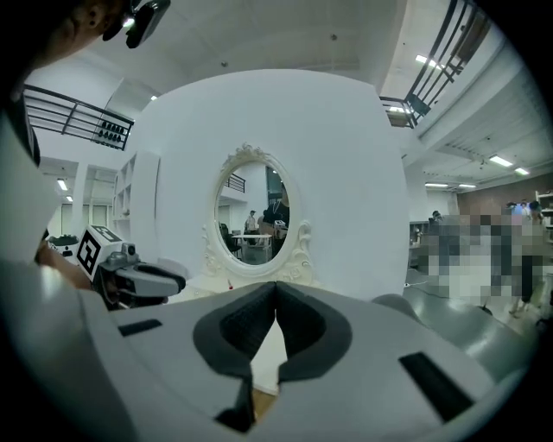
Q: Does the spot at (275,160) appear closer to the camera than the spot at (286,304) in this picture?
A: no
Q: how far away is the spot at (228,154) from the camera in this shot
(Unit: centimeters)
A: 67.8
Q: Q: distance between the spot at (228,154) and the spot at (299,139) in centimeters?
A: 39.9
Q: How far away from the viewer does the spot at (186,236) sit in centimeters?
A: 84.0
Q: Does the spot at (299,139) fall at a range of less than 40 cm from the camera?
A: no
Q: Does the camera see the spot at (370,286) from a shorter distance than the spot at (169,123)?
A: yes
